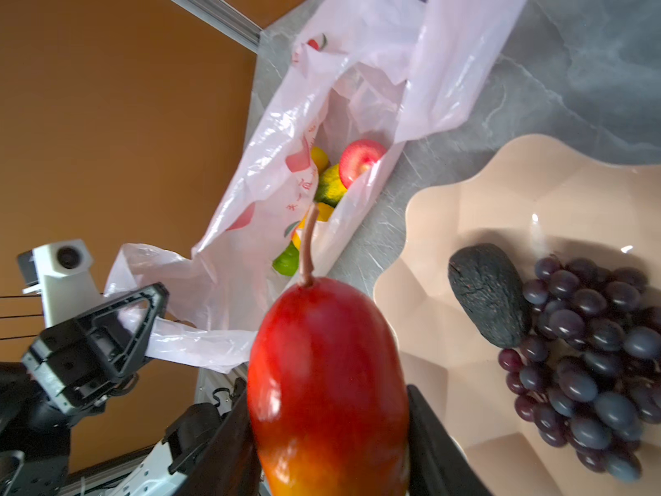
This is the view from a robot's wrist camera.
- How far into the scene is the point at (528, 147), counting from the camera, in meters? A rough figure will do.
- 0.20 meters
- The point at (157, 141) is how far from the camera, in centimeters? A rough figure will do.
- 62 centimeters
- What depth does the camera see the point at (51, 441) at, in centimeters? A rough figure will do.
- 29 centimeters
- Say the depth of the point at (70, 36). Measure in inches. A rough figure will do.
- 20 inches
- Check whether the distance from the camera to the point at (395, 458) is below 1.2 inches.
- no
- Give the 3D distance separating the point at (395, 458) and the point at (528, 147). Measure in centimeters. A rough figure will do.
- 22 centimeters
